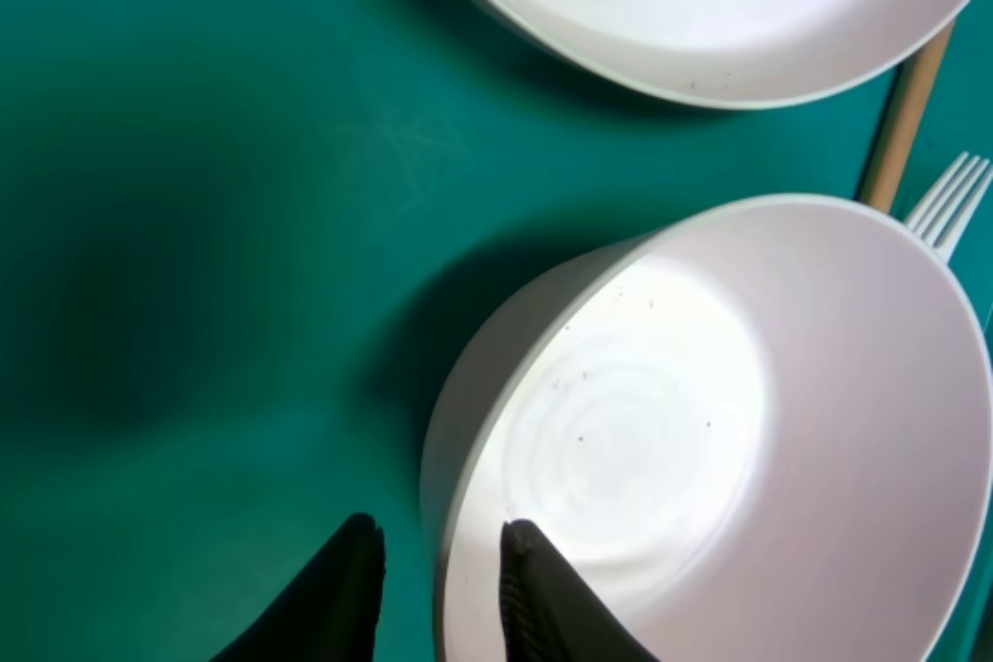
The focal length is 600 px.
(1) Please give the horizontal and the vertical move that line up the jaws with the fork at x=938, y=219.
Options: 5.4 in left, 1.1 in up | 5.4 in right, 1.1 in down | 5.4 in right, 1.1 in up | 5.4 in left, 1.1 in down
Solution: 5.4 in right, 1.1 in up
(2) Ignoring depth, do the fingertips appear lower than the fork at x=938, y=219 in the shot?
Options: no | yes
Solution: yes
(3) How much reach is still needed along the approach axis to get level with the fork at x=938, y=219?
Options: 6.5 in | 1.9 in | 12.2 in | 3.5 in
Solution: 3.5 in
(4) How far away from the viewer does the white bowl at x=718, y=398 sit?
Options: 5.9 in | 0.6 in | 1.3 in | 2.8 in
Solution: 5.9 in
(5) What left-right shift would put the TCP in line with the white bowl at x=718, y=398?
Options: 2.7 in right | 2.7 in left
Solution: 2.7 in right
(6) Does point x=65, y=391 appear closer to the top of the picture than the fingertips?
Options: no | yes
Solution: yes
